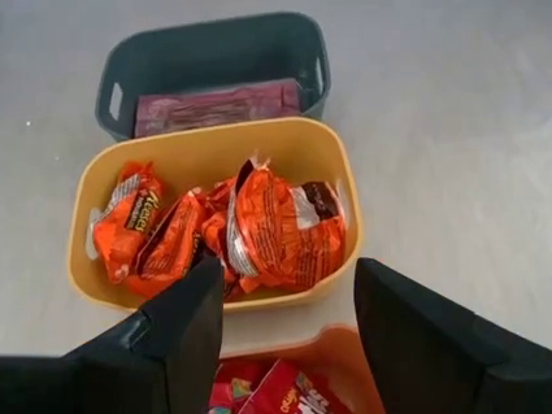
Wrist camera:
Which way would a fan aimed from the red candy pack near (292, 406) at the orange packet near (122, 227) push the air, right or left as seen by the camera? left
Is it untrue that the red candy pack is not right of the orange packet near (122, 227)? yes
